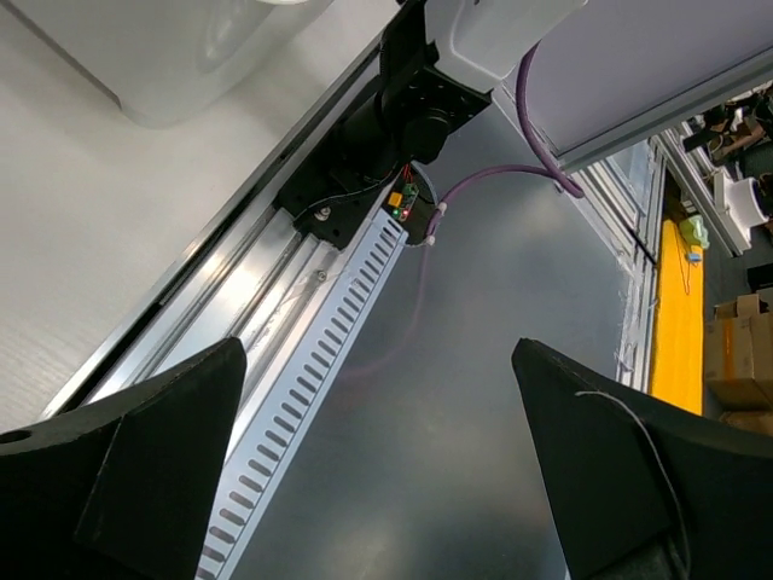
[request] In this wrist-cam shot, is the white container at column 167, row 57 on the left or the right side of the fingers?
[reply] left
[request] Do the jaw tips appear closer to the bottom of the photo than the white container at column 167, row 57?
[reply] yes
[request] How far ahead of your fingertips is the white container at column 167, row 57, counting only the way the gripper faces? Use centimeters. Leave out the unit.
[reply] 17.5
